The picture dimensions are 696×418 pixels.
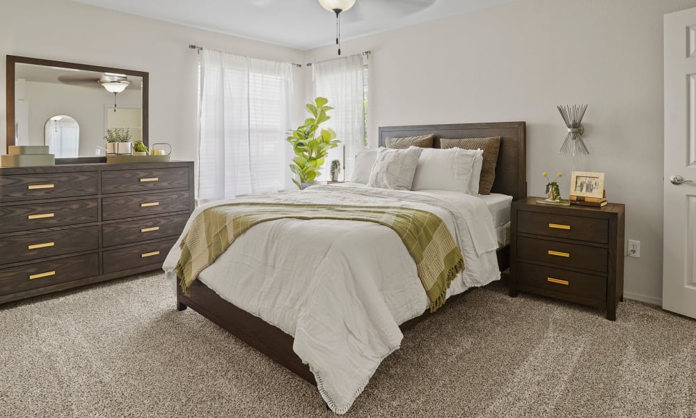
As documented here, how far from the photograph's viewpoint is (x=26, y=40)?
345 cm

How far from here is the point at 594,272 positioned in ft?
9.33

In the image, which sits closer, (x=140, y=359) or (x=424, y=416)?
(x=424, y=416)

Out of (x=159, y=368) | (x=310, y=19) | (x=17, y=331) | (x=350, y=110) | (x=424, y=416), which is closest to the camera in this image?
(x=424, y=416)

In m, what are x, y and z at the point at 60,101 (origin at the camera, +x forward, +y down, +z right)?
(3.62, -0.90, -2.41)

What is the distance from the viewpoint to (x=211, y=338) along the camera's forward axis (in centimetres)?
255

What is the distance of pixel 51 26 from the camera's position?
11.7ft

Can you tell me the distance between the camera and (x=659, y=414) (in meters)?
1.80

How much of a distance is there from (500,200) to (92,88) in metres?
3.59

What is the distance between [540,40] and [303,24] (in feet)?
7.34

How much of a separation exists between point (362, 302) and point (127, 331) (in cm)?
165

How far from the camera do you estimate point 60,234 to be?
3.26m

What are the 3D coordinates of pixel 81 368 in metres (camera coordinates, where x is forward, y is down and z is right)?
(2.20, 0.81, -1.36)

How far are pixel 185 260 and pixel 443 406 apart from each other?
1.80 metres

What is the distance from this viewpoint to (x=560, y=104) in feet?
11.2

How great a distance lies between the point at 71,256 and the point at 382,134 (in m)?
3.05

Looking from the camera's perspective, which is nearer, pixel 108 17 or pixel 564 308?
pixel 564 308

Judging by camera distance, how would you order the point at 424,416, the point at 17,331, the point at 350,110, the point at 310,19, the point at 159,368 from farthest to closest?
the point at 350,110
the point at 310,19
the point at 17,331
the point at 159,368
the point at 424,416

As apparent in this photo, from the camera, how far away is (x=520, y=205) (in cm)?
315

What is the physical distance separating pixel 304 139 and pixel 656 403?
13.0 feet

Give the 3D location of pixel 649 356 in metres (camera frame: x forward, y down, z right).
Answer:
(2.30, 0.78, 1.60)

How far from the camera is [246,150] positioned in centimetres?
493

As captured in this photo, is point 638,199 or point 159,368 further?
point 638,199
